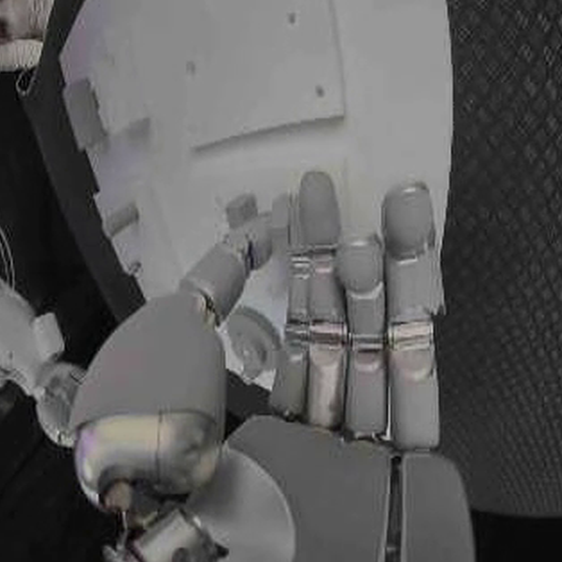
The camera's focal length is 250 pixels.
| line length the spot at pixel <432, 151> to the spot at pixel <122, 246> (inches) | 13 |
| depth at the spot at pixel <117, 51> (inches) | 5 |
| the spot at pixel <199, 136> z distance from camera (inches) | 6 |
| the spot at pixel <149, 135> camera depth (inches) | 7 |
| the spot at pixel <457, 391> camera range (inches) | 6 |
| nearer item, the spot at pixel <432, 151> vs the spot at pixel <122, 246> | spot at pixel <432, 151> |
